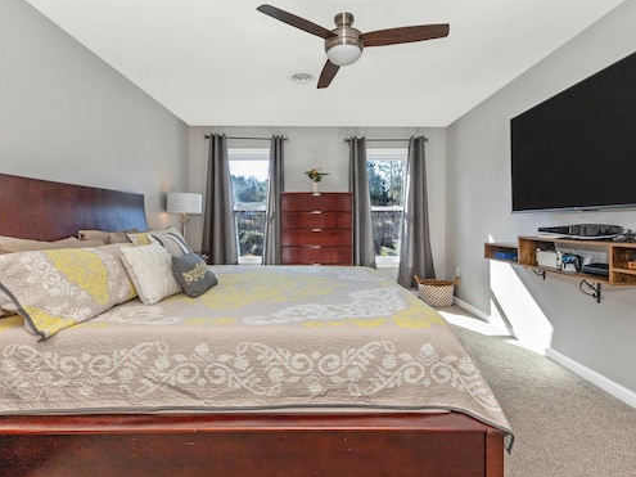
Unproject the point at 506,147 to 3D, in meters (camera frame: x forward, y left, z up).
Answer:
(3.73, -1.84, 0.90)

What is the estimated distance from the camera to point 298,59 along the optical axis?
120 inches

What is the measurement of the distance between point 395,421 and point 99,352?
1.21 metres

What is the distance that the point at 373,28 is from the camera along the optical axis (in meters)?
2.55

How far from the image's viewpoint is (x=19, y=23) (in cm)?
217

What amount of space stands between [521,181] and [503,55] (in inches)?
40.3

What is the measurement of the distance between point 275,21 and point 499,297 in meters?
3.36

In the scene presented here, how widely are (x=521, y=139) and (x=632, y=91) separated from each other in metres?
1.06

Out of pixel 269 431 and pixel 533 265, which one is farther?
pixel 533 265

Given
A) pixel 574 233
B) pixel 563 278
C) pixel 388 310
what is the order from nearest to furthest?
pixel 388 310, pixel 574 233, pixel 563 278

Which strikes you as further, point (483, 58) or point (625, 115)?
point (483, 58)

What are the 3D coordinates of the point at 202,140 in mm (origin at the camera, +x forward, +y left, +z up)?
(5382, 1629, 1386)

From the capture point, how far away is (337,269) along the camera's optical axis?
342 centimetres

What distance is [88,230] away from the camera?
106 inches

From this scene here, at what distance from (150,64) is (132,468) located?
9.45 ft

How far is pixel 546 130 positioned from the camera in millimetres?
2821

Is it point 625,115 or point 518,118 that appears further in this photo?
point 518,118

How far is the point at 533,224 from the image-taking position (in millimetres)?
3336

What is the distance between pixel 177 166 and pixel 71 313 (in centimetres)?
346

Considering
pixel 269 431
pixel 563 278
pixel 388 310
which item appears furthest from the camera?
pixel 563 278

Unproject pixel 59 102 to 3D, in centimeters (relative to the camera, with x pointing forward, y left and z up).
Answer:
(254, 173, 92)

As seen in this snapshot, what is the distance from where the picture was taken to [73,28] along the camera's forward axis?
2.52 meters

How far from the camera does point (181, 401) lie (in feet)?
5.27
